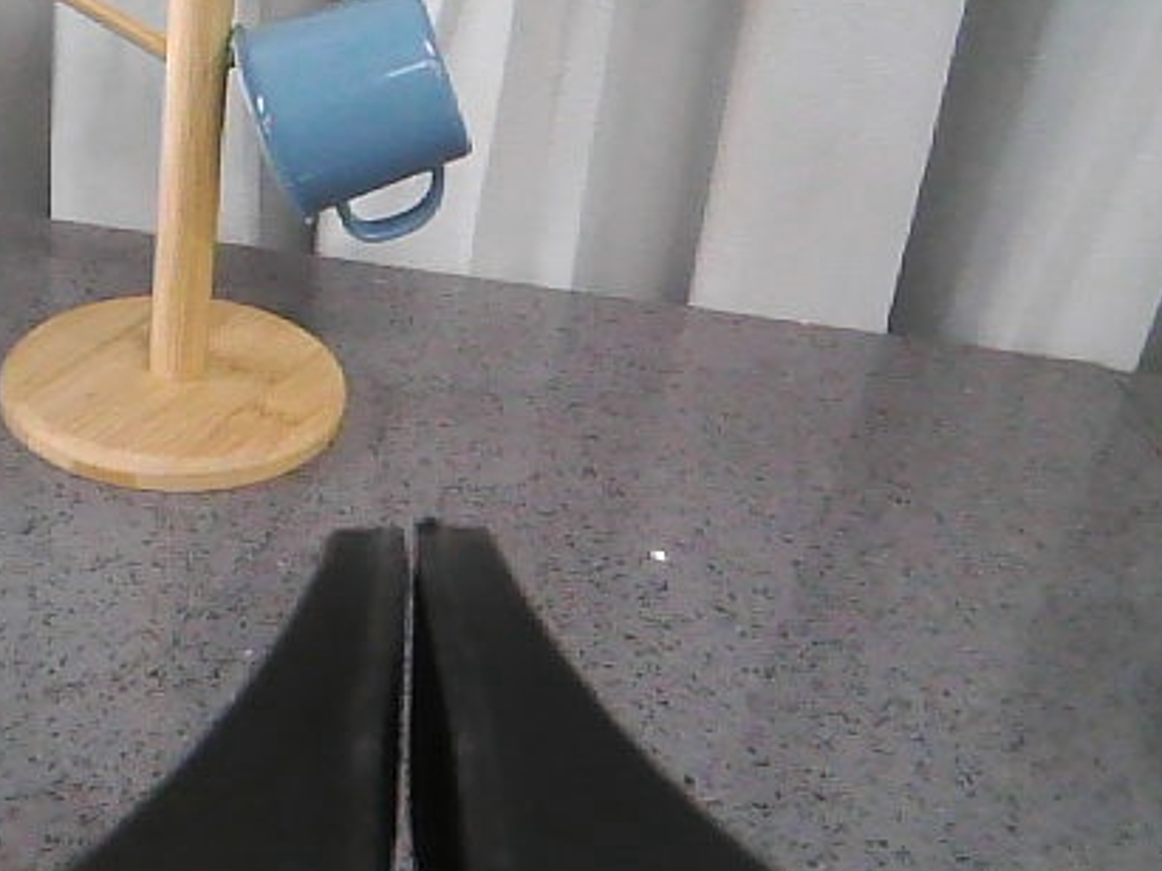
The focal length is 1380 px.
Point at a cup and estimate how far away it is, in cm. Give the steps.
Location: (346, 83)
Edge pixels: (263, 151), (451, 88)
Apparent span = sqrt((451 - 263)^2 + (151 - 88)^2) = 198 px
True span: about 6.7 cm
Distance from the camera = focal length * true span / apparent span = 1380 * 6.7 / 198 = 46.7 cm
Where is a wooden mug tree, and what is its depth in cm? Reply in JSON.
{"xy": [176, 388], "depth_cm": 52.5}
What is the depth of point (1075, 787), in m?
0.408
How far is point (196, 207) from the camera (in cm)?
50.3
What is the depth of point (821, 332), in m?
0.667
